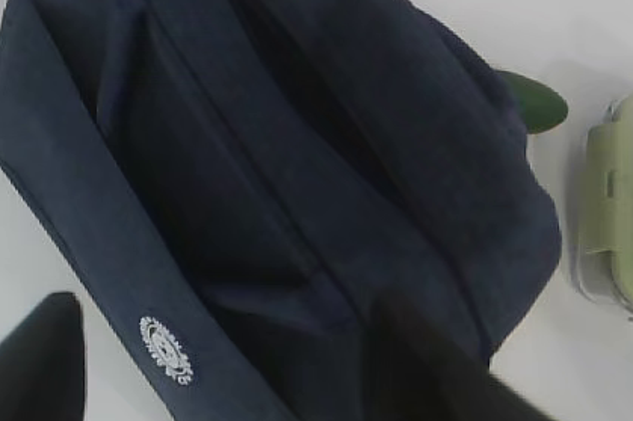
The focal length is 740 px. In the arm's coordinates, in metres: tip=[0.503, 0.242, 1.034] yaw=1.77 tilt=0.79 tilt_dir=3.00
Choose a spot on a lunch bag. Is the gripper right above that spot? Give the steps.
Lunch bag: at (257, 144)
Going straight down, the gripper lands at: (38, 404)
Offset right in the picture ≈ 0.036 m
Offset up in the picture ≈ 0.066 m
Picture right, in the arm's axes = (cos(yaw), sin(yaw)) = (cos(1.77), sin(1.77)) = (-0.198, 0.980)
Picture up, in the arm's axes = (-sin(yaw), cos(yaw)) = (-0.980, -0.198)
Move = offset right × picture right + offset up × picture up = 0.036 × (-0.198, 0.980) + 0.066 × (-0.980, -0.198) = (-0.072, 0.022) m
Target = tip + move = (0.503, 0.242) + (-0.072, 0.022) = (0.431, 0.264) m
Length of the move = √((-0.072)² + 0.022²) = 0.075 m
Lined up (within 0.02 m)? 0.075 ≥ 0.02, so no
